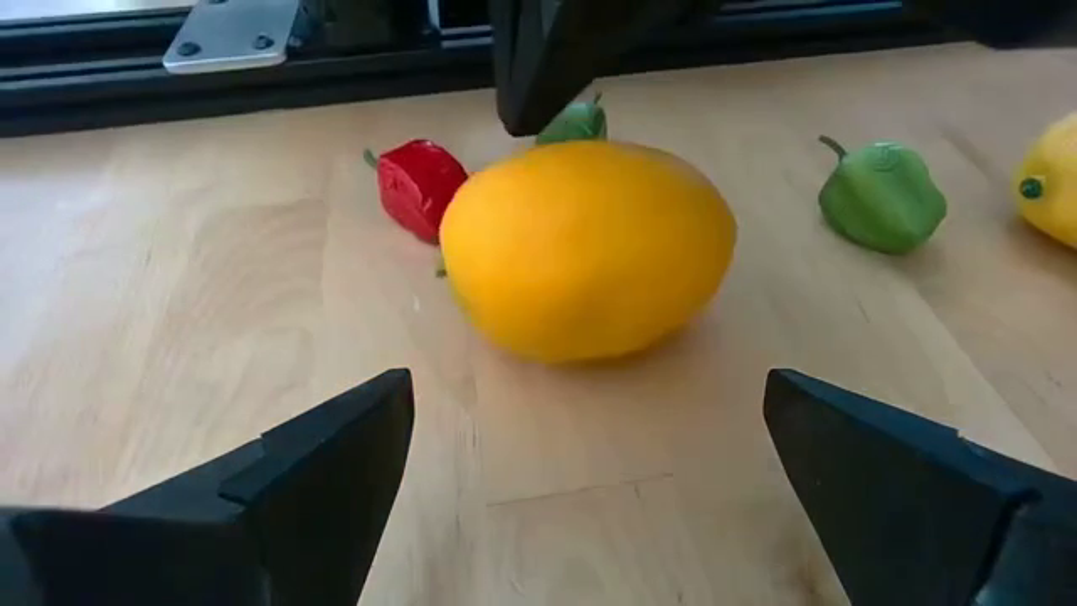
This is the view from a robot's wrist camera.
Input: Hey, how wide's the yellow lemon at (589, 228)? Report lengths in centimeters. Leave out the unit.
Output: 6.8
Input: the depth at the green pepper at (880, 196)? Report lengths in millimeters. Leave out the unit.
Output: 166
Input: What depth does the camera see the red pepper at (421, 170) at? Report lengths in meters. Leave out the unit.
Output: 0.170
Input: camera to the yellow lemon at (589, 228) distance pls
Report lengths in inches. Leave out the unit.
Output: 4.4
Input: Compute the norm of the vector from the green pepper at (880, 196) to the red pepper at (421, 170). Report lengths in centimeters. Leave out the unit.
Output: 14.2
